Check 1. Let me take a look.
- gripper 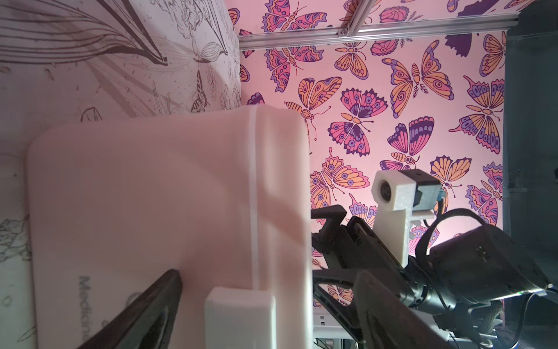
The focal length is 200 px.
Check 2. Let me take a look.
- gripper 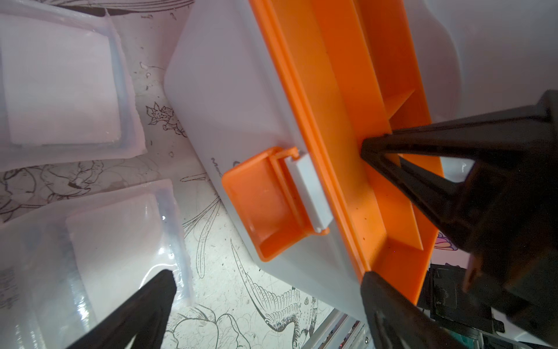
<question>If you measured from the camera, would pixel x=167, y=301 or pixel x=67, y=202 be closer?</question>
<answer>pixel x=167, y=301</answer>
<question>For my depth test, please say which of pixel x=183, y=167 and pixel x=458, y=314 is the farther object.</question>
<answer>pixel x=458, y=314</answer>
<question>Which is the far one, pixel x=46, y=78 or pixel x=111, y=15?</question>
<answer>pixel x=111, y=15</answer>
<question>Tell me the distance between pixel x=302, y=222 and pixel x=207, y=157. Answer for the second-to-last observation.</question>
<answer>about 53 mm</answer>
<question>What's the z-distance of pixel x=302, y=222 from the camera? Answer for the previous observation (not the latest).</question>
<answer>about 92 mm</answer>
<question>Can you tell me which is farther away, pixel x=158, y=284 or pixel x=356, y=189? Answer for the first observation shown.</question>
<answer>pixel x=356, y=189</answer>
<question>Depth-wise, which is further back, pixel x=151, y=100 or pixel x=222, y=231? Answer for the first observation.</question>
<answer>pixel x=151, y=100</answer>
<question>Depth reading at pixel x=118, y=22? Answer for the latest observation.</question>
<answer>about 151 mm</answer>
